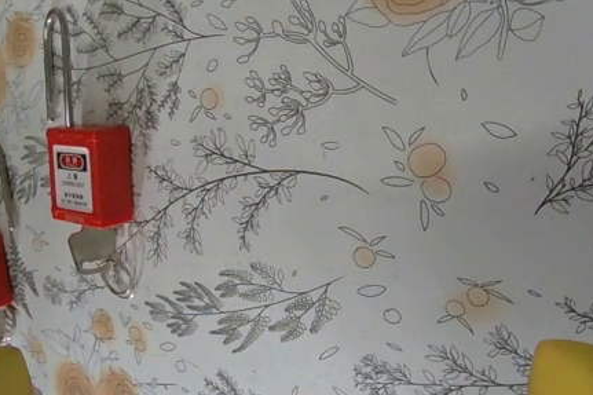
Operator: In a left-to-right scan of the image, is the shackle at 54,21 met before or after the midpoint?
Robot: before
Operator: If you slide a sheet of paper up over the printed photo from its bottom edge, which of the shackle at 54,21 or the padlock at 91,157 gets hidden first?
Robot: the padlock
